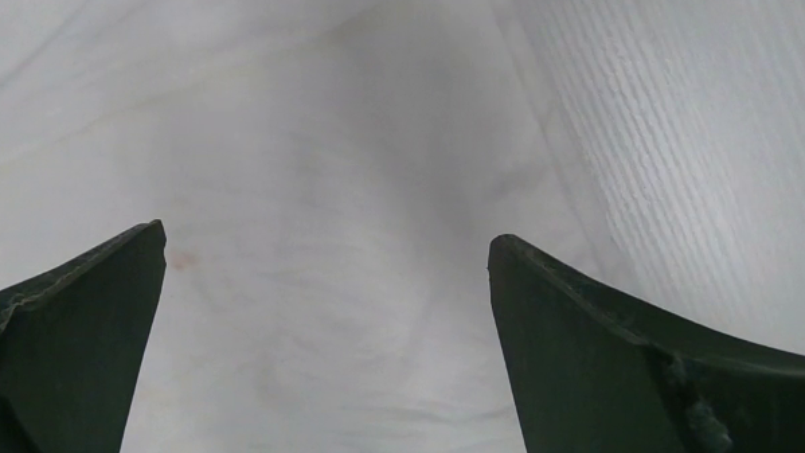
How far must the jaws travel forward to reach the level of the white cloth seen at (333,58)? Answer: About 105 mm along the axis.
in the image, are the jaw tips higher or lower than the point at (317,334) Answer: The jaw tips are higher in the image.
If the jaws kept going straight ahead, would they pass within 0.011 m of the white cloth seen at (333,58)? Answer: no
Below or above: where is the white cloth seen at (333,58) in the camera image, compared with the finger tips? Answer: In the camera image, the white cloth seen at (333,58) is above the finger tips.
